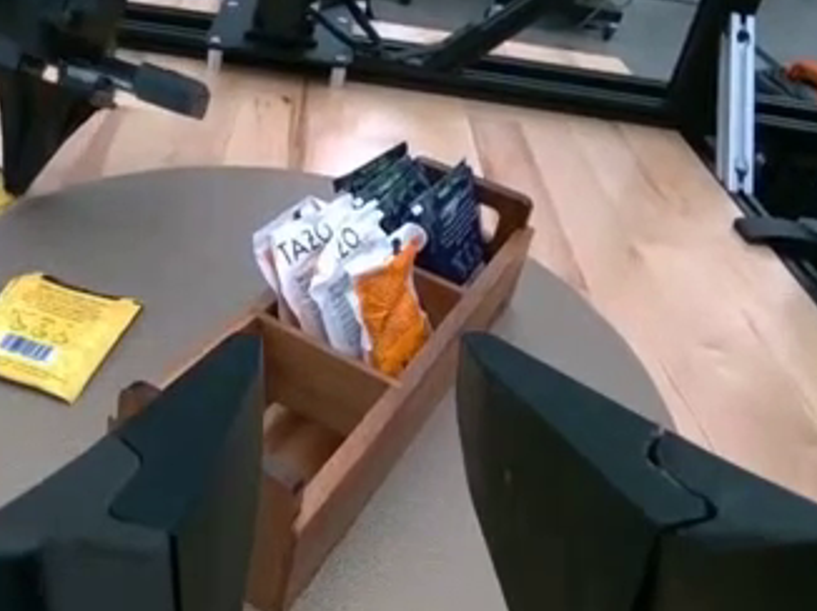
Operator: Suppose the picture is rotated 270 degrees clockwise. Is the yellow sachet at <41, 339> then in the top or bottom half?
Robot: bottom
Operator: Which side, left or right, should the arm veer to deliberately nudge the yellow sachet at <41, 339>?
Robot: left
